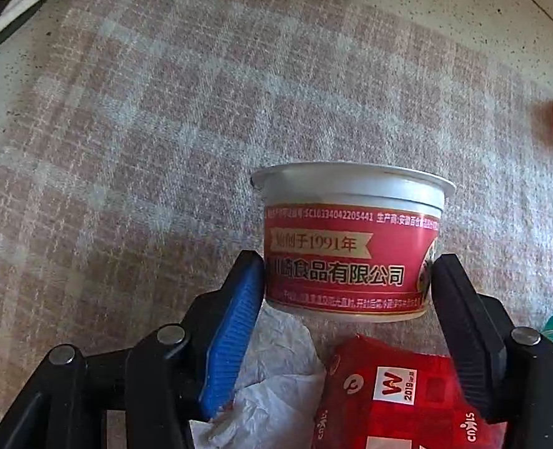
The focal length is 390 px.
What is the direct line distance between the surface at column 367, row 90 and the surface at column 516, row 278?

160 mm

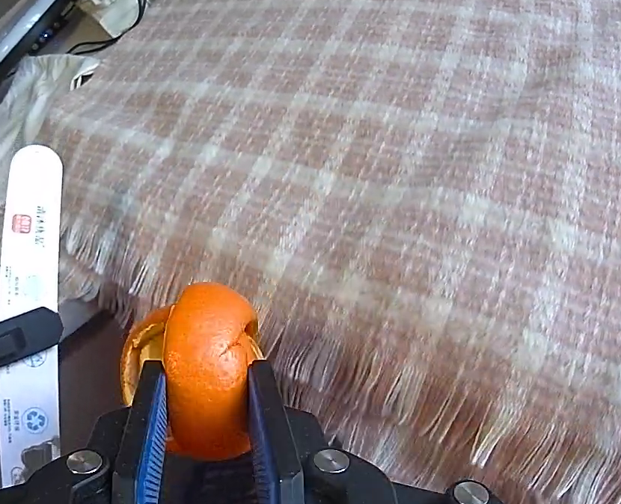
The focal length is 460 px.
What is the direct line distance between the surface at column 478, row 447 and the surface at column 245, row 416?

87 mm

